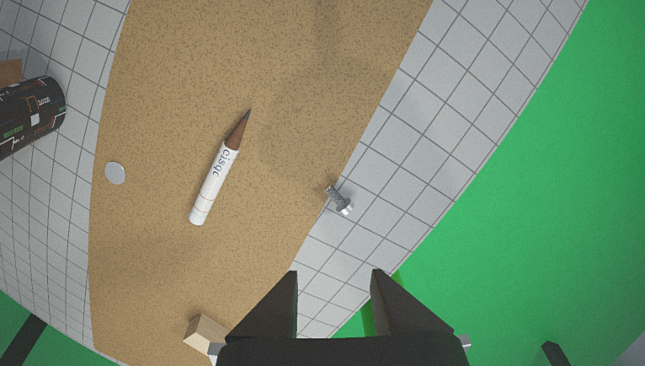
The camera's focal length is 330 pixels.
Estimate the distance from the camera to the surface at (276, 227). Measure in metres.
0.280
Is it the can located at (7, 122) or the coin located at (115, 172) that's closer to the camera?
can
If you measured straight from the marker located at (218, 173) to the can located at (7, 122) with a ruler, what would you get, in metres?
0.171
